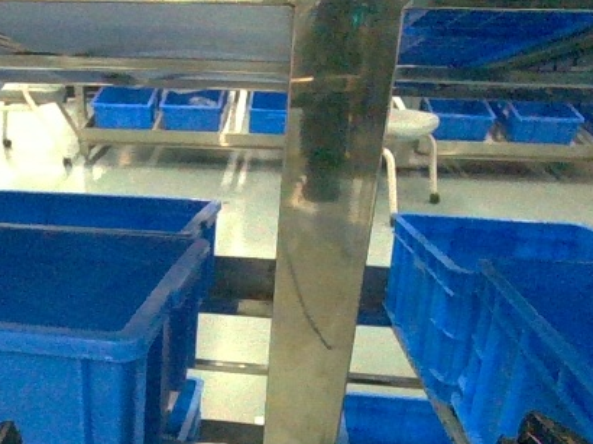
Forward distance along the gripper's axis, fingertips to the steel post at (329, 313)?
I'd say 15.0 centimetres.
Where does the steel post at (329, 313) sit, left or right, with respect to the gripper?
Right for the steel post at (329, 313).
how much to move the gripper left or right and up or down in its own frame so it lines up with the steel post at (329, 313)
Move 4.2 centimetres right and 6.4 centimetres down.
